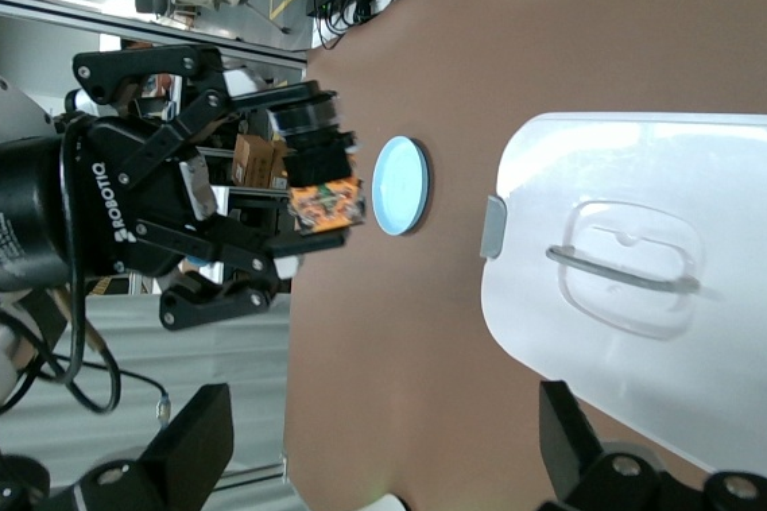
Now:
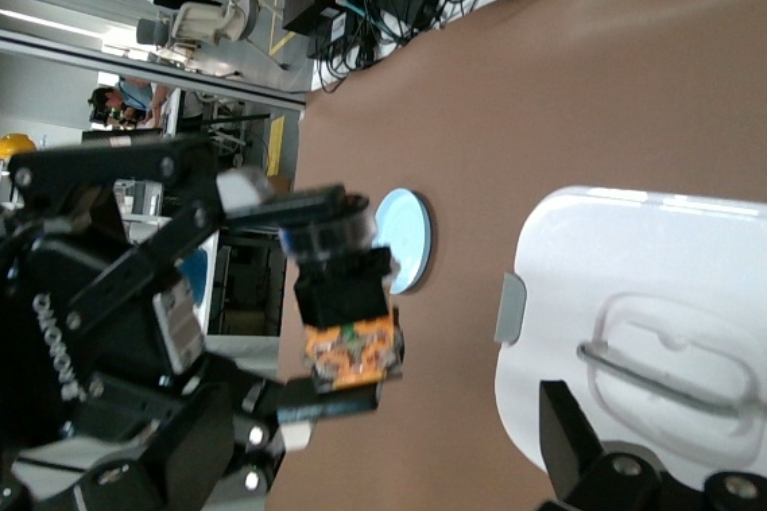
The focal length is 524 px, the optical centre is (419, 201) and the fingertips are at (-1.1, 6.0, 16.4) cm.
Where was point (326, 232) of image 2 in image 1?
[304, 112]
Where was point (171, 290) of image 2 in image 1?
[192, 161]
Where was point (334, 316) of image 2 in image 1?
[312, 178]
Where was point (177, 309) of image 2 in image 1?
[196, 175]
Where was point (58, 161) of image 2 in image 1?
[108, 59]
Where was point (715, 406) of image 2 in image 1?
[657, 283]
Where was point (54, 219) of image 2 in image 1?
[106, 105]
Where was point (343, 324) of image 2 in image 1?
[318, 184]
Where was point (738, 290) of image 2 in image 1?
[679, 189]
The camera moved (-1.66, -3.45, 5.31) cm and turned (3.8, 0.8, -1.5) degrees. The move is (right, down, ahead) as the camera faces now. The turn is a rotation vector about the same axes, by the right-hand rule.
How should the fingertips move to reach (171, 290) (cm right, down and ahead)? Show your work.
Match in image 1: (192, 161)
Lens distortion: small
With the camera's turn undone = (192, 161) rotated by (-3.8, -0.8, 1.5) degrees = (185, 190)
Parallax in y = 190 − 290 = -100 px
Pixels from centre = 190 − 201 = -11 px
Depth = (focal length × move down − pixels from centre × move ahead) ÷ parallax = (524 × (-3.45) − (-11) × 5.31) ÷ (-100) = (-1807.8 − (-58.41)) ÷ (-100) = -1749.39 ÷ (-100) = 17.5 cm
Right of the camera = (x − centre x) × depth ÷ focal length = (171 − 419) × 17.5 ÷ 524 = -8.3 cm
Down from the camera = (y − centre y) × depth ÷ focal length = (290 − 201) × 17.5 ÷ 524 = 3.0 cm
Offset = (right, down, depth) − fingertips = (-8.3, 3.0, 17.5) − (-1.1, 6.0, 16.4) = (-7.2, -3.0, 1.1) cm
Between the fingers? no
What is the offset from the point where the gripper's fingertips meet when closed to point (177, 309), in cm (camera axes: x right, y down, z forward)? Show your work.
Match in image 1: (196, 175)
Lens distortion: small
With the camera's turn undone = (196, 175) rotated by (-3.8, -0.8, 1.5) degrees = (188, 204)
Parallax in y = 204 − 309 = -105 px
Pixels from centre = 204 − 201 = 3 px
Depth = (focal length × move down − pixels from centre × move ahead) ÷ parallax = (524 × (-3.45) − 3 × 5.31) ÷ (-105) = (-1807.8 − 15.93) ÷ (-105) = -1823.73 ÷ (-105) = 17.4 cm
Right of the camera = (x − centre x) × depth ÷ focal length = (177 − 419) × 17.4 ÷ 524 = -8.0 cm
Down from the camera = (y − centre y) × depth ÷ focal length = (309 − 201) × 17.4 ÷ 524 = 3.6 cm
Offset = (right, down, depth) − fingertips = (-8.0, 3.6, 17.4) − (-1.1, 6.0, 16.4) = (-6.9, -2.4, 1.0) cm
Between the fingers? no
